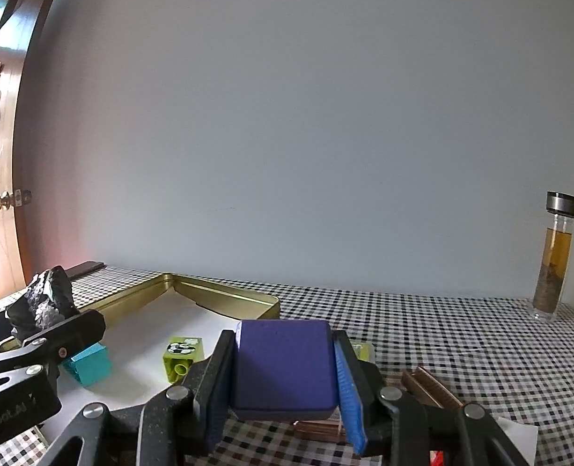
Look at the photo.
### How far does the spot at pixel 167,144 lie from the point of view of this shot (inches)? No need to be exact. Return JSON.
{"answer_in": 20}

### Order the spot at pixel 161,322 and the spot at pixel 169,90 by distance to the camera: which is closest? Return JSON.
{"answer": "spot at pixel 161,322"}

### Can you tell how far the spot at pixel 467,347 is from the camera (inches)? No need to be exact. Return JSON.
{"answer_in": 11}

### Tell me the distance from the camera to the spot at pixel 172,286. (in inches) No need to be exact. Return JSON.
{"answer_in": 15}

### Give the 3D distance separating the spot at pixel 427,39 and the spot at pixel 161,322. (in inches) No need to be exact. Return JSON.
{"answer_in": 23}

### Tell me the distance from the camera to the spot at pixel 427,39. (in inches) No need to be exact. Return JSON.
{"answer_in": 14}

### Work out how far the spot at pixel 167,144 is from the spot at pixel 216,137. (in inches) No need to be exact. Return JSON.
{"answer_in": 4}

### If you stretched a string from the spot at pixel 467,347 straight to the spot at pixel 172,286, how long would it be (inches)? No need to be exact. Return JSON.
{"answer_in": 15}

